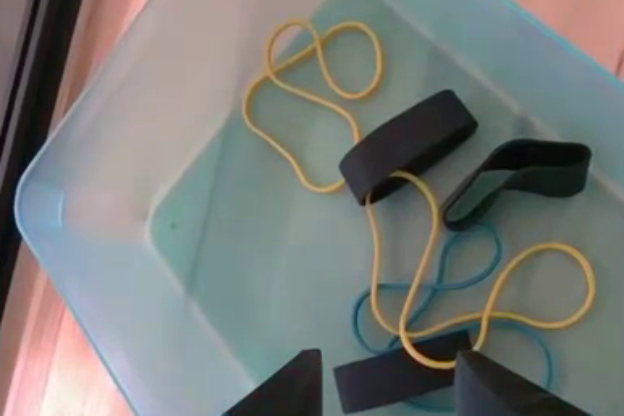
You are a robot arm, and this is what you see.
The teal bin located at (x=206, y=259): still ahead of the fingertips after they advance 0.07 m in the direction they face?
Answer:
yes
To center the gripper on the teal bin, go left or right?
Answer:
Left, no doubt.
